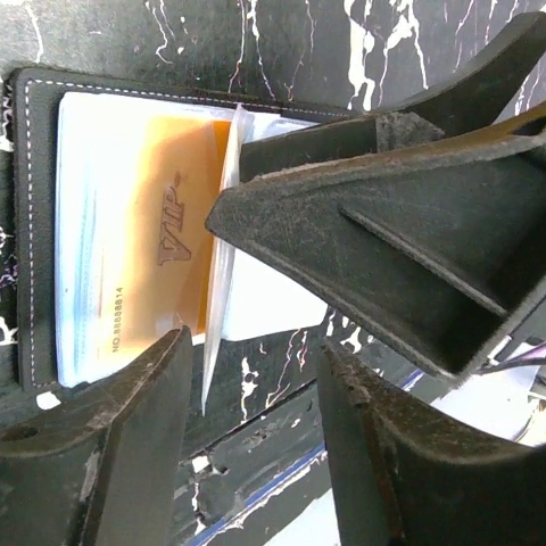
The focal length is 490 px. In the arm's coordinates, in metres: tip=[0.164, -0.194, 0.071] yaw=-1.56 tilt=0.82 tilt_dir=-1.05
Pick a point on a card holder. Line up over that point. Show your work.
Card holder: pixel (41, 84)
Going straight down, the gripper lands at: (165, 280)
Offset right in the picture ≈ -0.027 m
Offset up in the picture ≈ 0.069 m
Picture right, in the arm's axes = (cos(yaw), sin(yaw)) = (cos(-1.56), sin(-1.56)) = (0.011, -1.000)
Picture up, in the arm's axes = (-sin(yaw), cos(yaw)) = (1.000, 0.011)
Move = offset right × picture right + offset up × picture up = -0.027 × (0.011, -1.000) + 0.069 × (1.000, 0.011) = (0.069, 0.028) m
Goal = tip + move = (0.164, -0.194) + (0.069, 0.028) = (0.233, -0.166) m
Length of the move = √(0.069² + 0.028²) = 0.074 m
Already lined up (within 0.02 m)? 0.074 ≥ 0.02, so no
